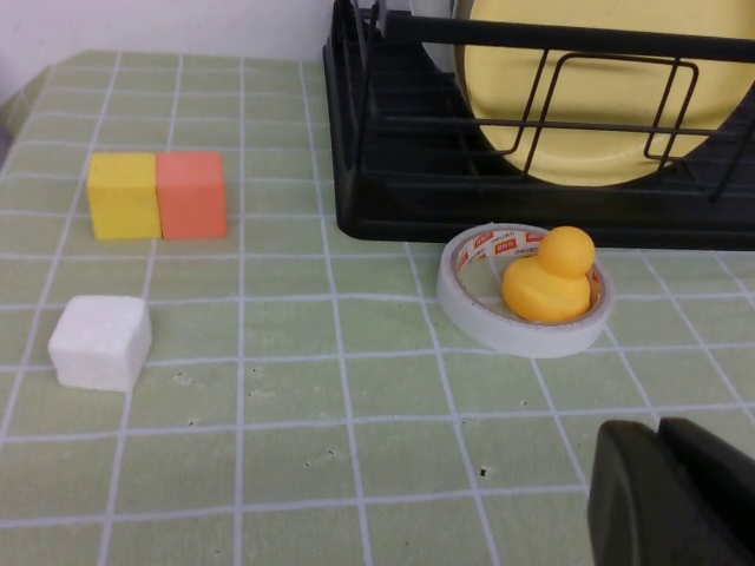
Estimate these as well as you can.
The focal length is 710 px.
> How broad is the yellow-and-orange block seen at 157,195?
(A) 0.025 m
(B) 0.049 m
(B) 0.049 m
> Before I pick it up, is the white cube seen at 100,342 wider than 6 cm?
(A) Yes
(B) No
(B) No
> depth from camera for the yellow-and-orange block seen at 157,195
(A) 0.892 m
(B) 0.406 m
(B) 0.406 m
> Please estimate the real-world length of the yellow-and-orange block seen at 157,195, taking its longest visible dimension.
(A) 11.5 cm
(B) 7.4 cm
(B) 7.4 cm
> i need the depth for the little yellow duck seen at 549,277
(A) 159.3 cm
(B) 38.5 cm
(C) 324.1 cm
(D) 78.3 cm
(B) 38.5 cm
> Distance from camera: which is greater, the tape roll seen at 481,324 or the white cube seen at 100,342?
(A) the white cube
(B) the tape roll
(B) the tape roll
